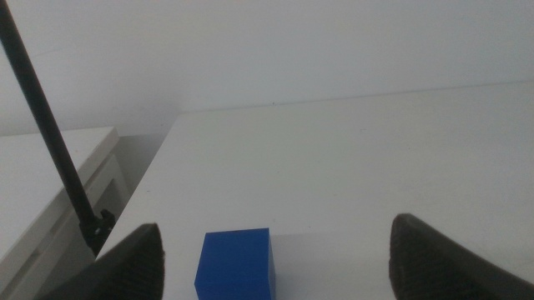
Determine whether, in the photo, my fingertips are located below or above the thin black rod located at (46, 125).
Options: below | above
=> below
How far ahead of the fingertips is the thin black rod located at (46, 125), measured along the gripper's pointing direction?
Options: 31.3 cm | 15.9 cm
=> 31.3 cm
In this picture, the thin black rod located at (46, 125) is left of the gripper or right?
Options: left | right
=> left
